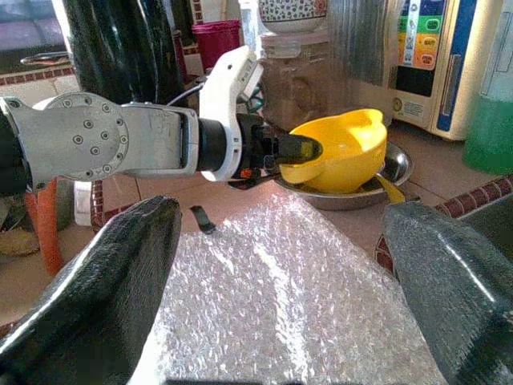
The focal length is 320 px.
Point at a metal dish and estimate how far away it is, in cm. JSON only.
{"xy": [397, 170], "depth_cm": 34.7}
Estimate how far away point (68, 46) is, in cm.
42.9
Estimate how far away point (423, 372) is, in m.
0.17
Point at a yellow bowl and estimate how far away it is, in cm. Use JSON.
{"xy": [351, 136], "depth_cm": 37.4}
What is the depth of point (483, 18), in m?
0.33
